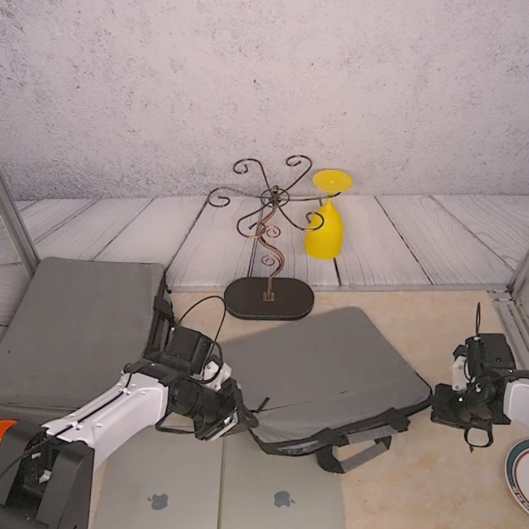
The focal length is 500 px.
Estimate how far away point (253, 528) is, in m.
0.853
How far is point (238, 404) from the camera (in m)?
0.782
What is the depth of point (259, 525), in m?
0.858
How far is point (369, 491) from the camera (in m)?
0.903
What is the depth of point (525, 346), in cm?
114.3
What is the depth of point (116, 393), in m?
0.600
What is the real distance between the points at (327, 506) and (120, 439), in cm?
46.0
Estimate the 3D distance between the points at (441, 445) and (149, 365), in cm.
60.1
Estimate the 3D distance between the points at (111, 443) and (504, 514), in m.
0.711
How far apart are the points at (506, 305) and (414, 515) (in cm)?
62.4
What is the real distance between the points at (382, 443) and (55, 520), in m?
0.656
